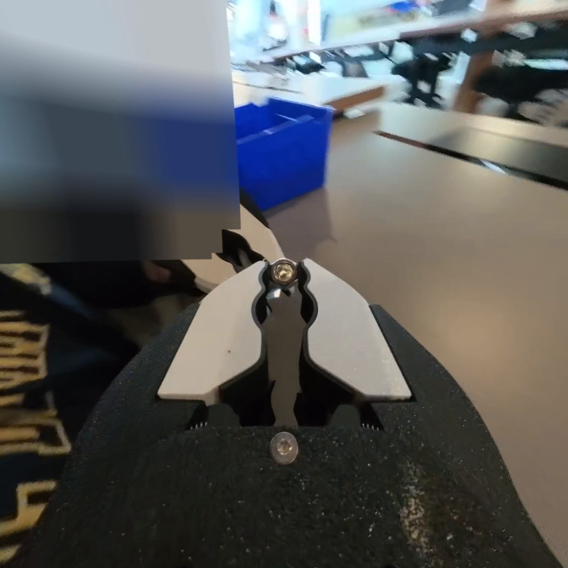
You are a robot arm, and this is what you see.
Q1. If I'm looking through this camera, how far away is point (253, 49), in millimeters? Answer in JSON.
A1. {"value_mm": 789}

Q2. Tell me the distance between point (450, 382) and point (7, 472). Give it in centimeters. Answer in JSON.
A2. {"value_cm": 17.1}

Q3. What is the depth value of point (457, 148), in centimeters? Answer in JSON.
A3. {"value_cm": 39.4}

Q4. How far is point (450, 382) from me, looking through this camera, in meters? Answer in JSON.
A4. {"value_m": 0.064}

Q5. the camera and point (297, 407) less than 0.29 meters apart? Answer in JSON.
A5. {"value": true}

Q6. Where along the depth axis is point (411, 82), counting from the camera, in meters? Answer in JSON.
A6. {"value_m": 1.979}

